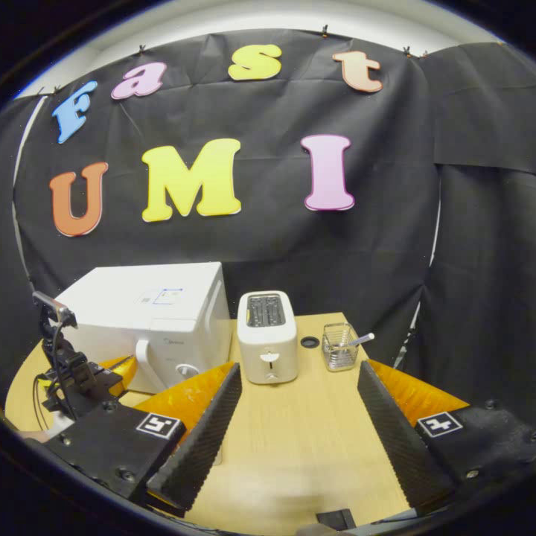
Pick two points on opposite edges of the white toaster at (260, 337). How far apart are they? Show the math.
Real size ~ 12.3 cm
Edges: (238, 339), (296, 335)
Size in pixels = sqrt((296 - 238)**2 + (339 - 335)**2) = 58 px
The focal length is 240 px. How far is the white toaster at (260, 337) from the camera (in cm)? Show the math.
Distance = focal length * real size / size in pixels = 240 * 12.3 / 58 = 50.9 cm
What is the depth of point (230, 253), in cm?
82.1
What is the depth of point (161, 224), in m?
0.74
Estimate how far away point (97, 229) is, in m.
0.68
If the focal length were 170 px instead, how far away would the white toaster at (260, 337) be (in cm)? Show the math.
Distance = focal length * real size / size in pixels = 170 * 12.3 / 58 = 36.1 cm
